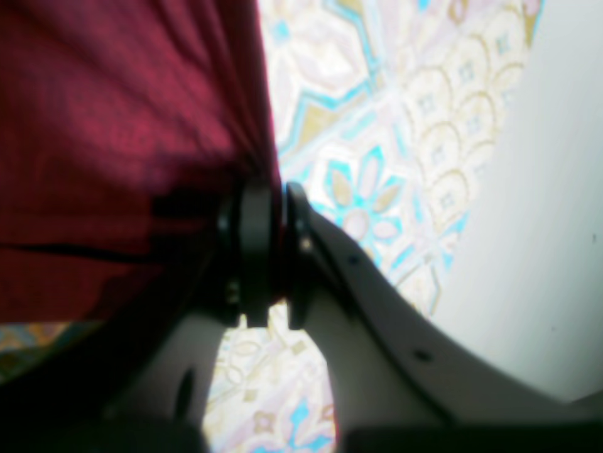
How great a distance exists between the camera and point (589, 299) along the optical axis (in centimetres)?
37.2

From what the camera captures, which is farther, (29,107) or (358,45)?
(358,45)

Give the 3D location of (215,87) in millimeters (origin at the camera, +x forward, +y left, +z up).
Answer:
(105, 27, 43)

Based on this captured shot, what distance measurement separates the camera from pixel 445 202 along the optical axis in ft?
0.670

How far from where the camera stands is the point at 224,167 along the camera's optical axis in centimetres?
11.4

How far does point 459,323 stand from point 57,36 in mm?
267

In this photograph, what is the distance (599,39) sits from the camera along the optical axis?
24.2cm

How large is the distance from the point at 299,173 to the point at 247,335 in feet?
0.253

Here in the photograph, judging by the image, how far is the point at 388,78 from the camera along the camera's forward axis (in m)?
0.158

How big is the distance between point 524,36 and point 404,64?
90 millimetres

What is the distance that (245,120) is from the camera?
112 mm

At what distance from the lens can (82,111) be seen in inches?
3.53

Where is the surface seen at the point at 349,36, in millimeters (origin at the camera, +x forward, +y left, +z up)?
(142, -19, 77)

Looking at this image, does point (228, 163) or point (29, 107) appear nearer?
point (29, 107)

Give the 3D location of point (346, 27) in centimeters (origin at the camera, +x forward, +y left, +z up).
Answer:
(14.0, -1.7, 8.0)

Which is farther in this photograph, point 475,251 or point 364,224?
point 475,251

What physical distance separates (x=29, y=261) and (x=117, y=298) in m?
0.027

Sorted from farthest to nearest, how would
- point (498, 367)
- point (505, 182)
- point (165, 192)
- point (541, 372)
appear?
point (541, 372) > point (498, 367) > point (505, 182) > point (165, 192)

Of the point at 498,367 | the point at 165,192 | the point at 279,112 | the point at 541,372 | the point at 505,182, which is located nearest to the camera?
the point at 165,192

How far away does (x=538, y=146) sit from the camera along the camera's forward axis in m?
0.239

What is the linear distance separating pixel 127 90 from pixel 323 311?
8.2cm

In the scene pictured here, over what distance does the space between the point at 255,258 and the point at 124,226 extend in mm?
46

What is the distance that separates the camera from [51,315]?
0.329 feet
